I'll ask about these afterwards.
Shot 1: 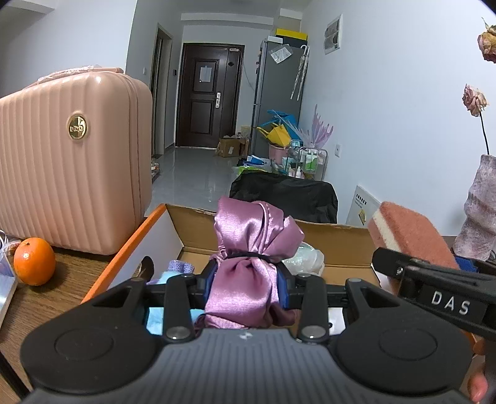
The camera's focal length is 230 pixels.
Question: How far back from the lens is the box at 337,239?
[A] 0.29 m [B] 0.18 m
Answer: A

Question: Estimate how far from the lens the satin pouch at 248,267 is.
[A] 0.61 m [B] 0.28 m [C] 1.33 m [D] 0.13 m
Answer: D

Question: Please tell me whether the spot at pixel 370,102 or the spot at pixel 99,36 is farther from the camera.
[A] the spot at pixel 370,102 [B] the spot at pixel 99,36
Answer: B

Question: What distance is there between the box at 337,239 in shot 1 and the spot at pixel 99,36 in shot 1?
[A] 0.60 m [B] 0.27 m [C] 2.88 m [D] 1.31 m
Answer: C

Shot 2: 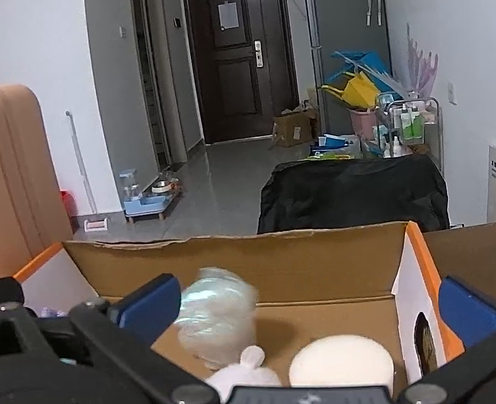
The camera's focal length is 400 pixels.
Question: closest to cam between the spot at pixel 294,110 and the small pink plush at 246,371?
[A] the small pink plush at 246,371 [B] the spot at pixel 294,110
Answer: A

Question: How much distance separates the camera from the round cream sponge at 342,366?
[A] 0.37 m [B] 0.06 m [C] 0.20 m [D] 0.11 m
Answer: C

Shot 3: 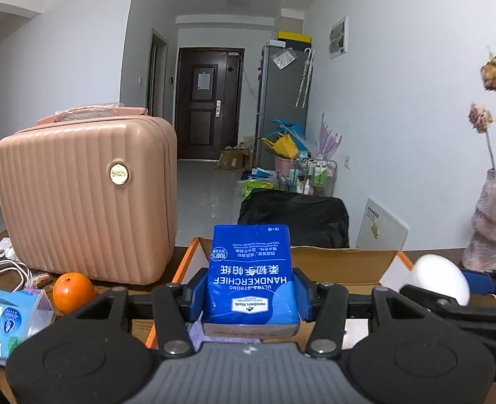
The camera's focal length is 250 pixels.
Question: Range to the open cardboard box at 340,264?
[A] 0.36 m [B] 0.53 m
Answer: A

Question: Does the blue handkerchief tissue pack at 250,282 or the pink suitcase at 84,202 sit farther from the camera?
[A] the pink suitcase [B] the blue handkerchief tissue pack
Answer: A

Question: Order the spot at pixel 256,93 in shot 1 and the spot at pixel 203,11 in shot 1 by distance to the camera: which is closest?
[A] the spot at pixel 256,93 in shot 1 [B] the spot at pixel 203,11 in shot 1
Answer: A

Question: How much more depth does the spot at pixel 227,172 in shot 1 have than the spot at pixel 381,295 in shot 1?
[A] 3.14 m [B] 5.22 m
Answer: A

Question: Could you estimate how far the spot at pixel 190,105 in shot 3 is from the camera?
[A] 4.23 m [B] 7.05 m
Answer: A

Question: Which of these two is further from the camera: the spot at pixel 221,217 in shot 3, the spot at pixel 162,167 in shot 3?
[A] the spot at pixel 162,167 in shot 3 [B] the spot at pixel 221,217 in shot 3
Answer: B

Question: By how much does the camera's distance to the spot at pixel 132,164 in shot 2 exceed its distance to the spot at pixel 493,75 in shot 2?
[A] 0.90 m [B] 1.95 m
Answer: B

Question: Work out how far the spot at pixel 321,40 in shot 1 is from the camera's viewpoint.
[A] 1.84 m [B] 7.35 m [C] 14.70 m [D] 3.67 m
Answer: A

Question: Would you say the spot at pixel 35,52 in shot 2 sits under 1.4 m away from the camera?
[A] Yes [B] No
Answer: B

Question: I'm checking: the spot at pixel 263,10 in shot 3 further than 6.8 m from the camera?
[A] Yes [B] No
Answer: B

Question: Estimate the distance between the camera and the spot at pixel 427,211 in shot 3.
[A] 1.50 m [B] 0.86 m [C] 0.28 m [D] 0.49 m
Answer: B

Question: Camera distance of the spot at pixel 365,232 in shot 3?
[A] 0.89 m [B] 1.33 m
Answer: B

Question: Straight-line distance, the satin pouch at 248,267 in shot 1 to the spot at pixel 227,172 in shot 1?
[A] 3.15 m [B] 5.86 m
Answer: A

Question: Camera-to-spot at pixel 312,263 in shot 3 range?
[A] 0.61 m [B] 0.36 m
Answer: B

